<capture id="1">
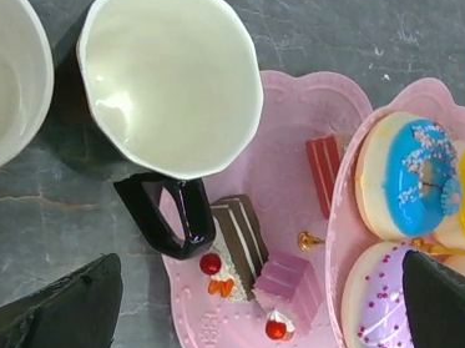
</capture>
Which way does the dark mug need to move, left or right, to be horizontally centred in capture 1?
Right.

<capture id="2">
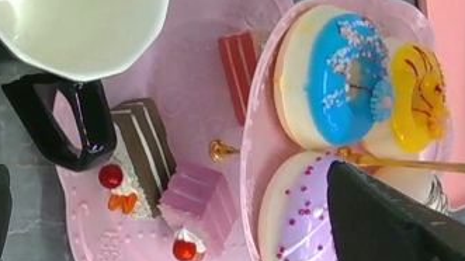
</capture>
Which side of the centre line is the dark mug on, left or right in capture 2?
Left.

